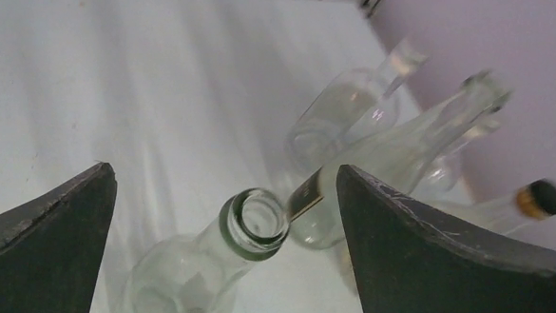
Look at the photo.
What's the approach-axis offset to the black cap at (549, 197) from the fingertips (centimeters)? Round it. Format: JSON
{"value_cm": 8}

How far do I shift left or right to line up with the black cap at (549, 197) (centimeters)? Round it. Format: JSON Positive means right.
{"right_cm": 26}

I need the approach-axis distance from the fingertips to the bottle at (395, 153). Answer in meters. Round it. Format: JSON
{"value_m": 0.14}

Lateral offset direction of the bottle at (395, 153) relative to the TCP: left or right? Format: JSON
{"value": "right"}

